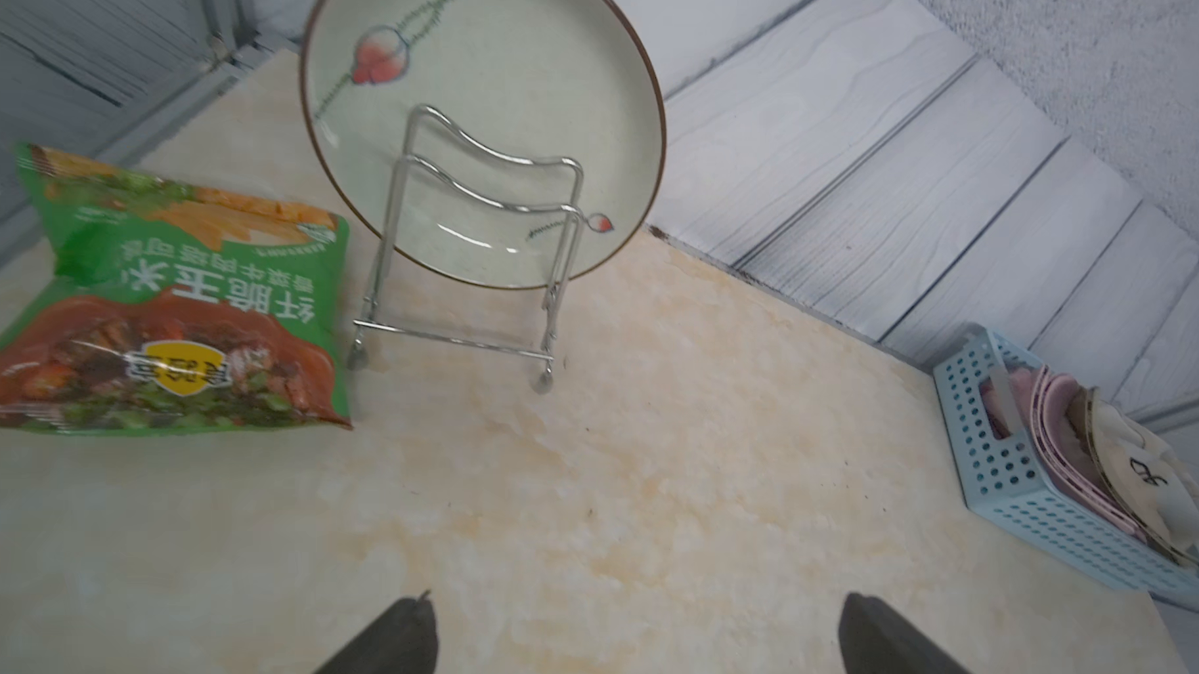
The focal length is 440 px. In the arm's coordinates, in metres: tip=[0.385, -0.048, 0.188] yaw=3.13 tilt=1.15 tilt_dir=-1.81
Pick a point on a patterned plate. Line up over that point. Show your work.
Patterned plate: pixel (484, 114)
Spot straight below the gripper: (470, 661)
Offset right in the image ≈ -0.061 m (measured in the arm's xy plane; from this camera angle, the point appears right of the landing spot)
Offset up in the image ≈ 0.210 m
Image right, in the arm's axes = (cos(yaw), sin(yaw)) = (cos(3.13), sin(3.13)) = (-1.000, 0.012)
Image up, in the arm's axes = (-sin(yaw), cos(yaw)) = (-0.012, -1.000)
Move = offset right · image right + offset up · image up = -0.061 · (-1.000, 0.012) + 0.210 · (-0.012, -1.000) = (0.058, -0.211) m
Target = tip + move = (0.385, -0.048) + (0.058, -0.211) = (0.443, -0.259) m
Length of the move = √(0.058² + (-0.211)²) = 0.219 m
Lined up already (within 0.02 m)? 0.219 ≥ 0.02, so no
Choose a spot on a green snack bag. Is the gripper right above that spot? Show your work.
Green snack bag: pixel (171, 298)
Spot straight below the gripper: (470, 661)
Offset right in the image ≈ -0.160 m
Offset up in the image ≈ 0.117 m
Image right, in the arm's axes = (cos(yaw), sin(yaw)) = (cos(3.13), sin(3.13)) = (-1.000, 0.012)
Image up, in the arm's axes = (-sin(yaw), cos(yaw)) = (-0.012, -1.000)
Move = offset right · image right + offset up · image up = -0.160 · (-1.000, 0.012) + 0.117 · (-0.012, -1.000) = (0.159, -0.119) m
Target = tip + move = (0.385, -0.048) + (0.159, -0.119) = (0.544, -0.167) m
Length of the move = √(0.159² + (-0.119)²) = 0.199 m
Lined up (within 0.02 m)? 0.199 ≥ 0.02, so no
